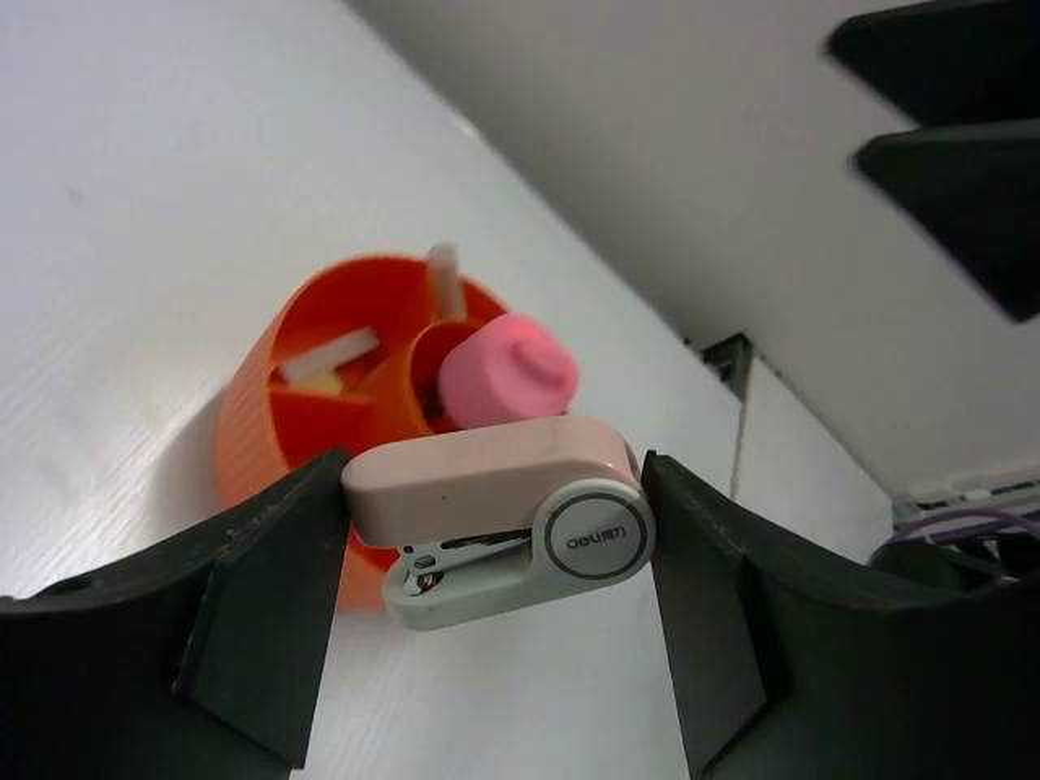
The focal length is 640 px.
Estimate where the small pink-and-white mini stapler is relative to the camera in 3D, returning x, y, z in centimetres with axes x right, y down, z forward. (-0.2, 2.5, 13.0)
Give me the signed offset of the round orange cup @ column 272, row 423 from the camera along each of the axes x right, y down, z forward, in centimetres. (-8.6, 1.1, 21.4)
